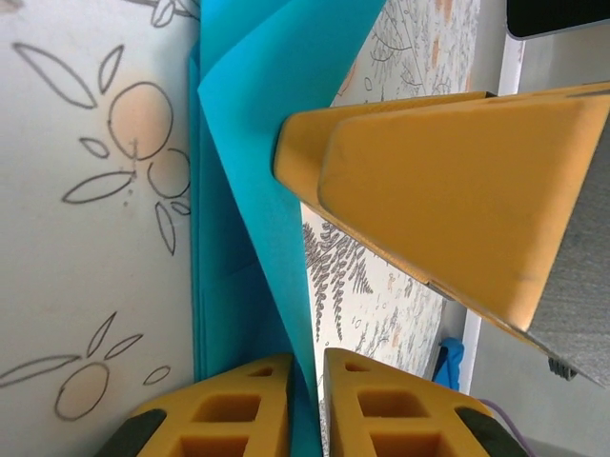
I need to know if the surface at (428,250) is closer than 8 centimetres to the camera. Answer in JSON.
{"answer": true}
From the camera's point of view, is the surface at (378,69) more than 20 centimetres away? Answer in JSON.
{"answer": false}
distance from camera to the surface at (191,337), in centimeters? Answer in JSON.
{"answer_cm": 7.6}
